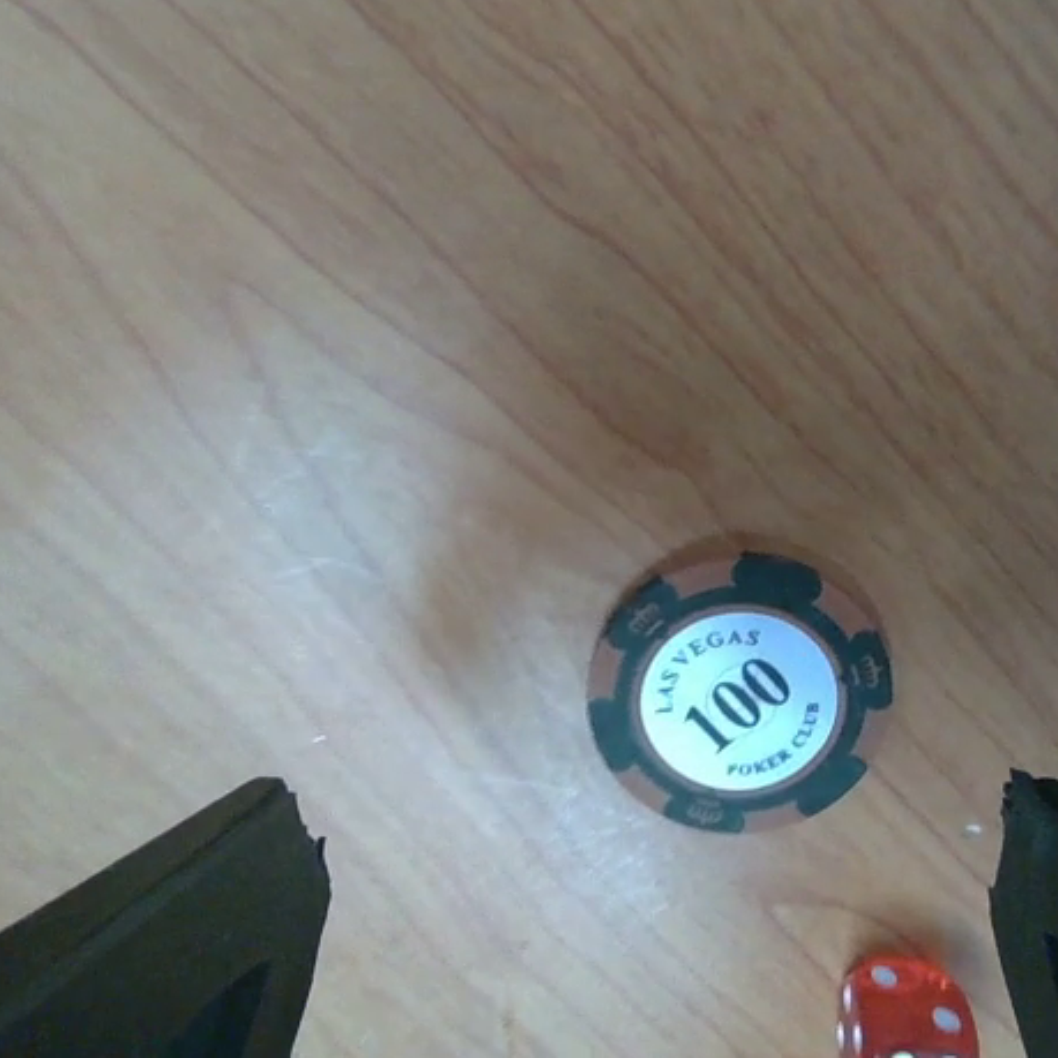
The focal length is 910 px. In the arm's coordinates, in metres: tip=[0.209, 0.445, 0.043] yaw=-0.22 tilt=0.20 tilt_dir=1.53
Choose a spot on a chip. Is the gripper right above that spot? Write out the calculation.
Chip: pixel (741, 671)
Spot straight below the gripper: (660, 714)
Gap right in the image ≈ 0.010 m
Gap up in the image ≈ 0.006 m
Image right, in the arm's axes = (cos(yaw), sin(yaw)) = (cos(-0.22), sin(-0.22)) = (0.976, -0.218)
Image up, in the arm's axes = (-sin(yaw), cos(yaw)) = (0.218, 0.976)
Move = gap right × image right + gap up × image up = 0.010 × (0.976, -0.218) + 0.006 × (0.218, 0.976) = (0.011, 0.004) m
Target = tip + move = (0.209, 0.445) + (0.011, 0.004) = (0.220, 0.449) m
Distance to move = √(0.011² + 0.004²) = 0.012 m
Lined up (within 0.02 m)? 0.012 < 0.02, so yes
